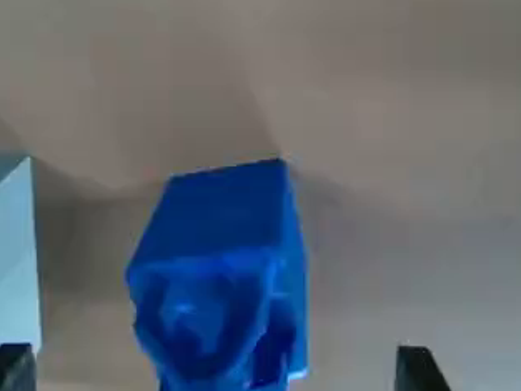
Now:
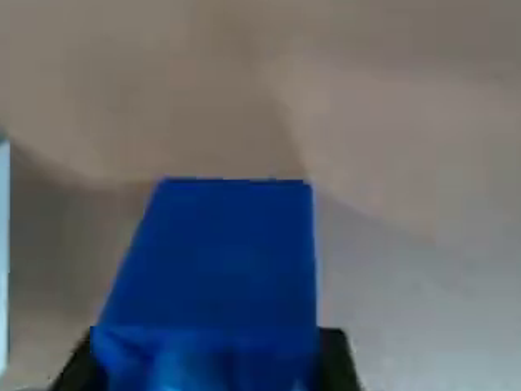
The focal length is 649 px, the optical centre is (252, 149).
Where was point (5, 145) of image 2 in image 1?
[28, 159]
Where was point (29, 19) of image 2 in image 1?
[37, 58]
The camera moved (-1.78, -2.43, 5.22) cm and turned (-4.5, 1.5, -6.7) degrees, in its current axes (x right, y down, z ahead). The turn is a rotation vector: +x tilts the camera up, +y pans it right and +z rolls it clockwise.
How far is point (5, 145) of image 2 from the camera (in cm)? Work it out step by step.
Same point in image 1: (28, 159)
Lens distortion: small
Corrected for the turn = (28, 159) rotated by (4.5, -1.5, 6.7) degrees = (11, 80)
Disparity in y = 80 − 145 = -65 px
Pixels from centre = 80 − 149 = -69 px
Depth = (focal length × move down − pixels from centre × move ahead) ÷ disparity = (649 × (-2.43) − (-69) × 5.22) ÷ (-65) = (-1577.07 − (-360.18)) ÷ (-65) = -1216.89 ÷ (-65) = 18.7 cm
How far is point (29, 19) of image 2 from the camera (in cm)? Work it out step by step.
Same point in image 1: (37, 58)
Lens distortion: small
Corrected for the turn = (37, 58) rotated by (4.5, -1.5, 6.7) degrees = (30, -22)
Disparity in y = -22 − 19 = -41 px
Pixels from centre = -22 − 149 = -171 px
Depth = (focal length × move down − pixels from centre × move ahead) ÷ disparity = (649 × (-2.43) − (-171) × 5.22) ÷ (-41) = (-1577.07 − (-892.62)) ÷ (-41) = -684.45 ÷ (-41) = 16.7 cm
